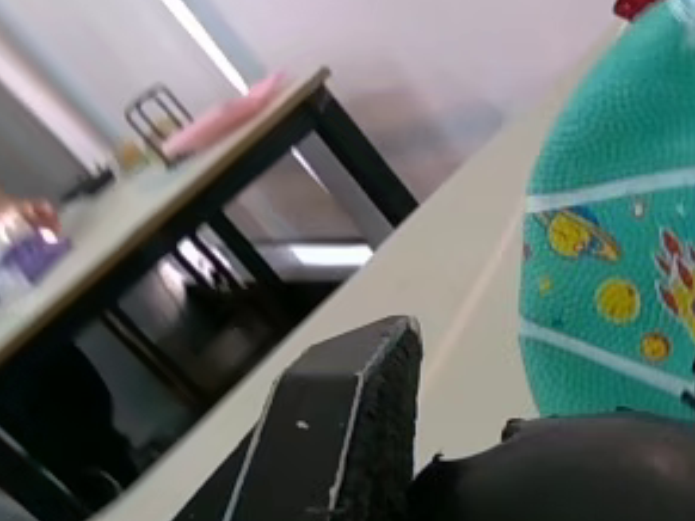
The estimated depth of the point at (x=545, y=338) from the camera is 27.3 centimetres.
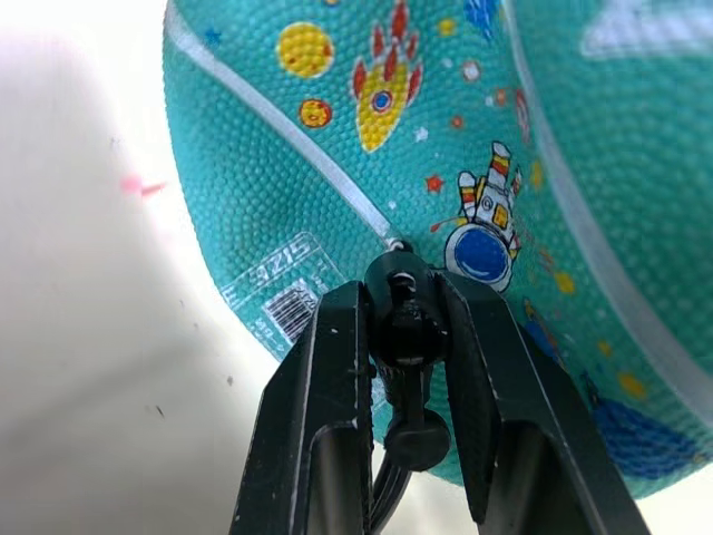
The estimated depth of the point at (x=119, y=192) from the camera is 19.6 centimetres.
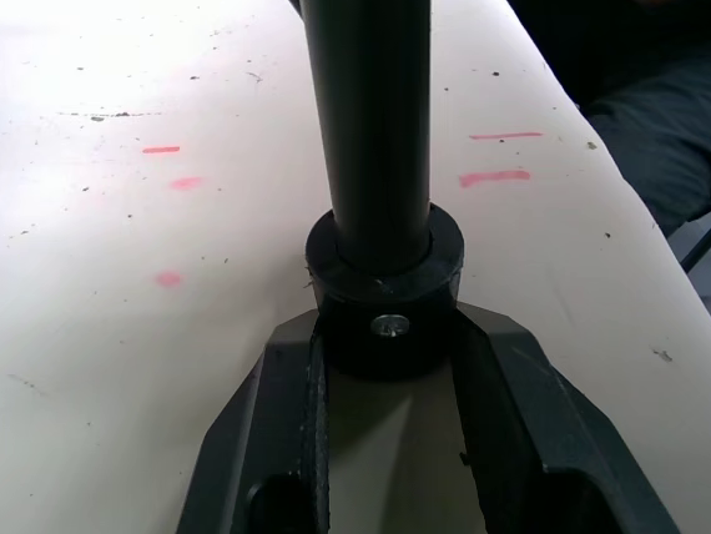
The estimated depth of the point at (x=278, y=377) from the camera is 6.9 centimetres.
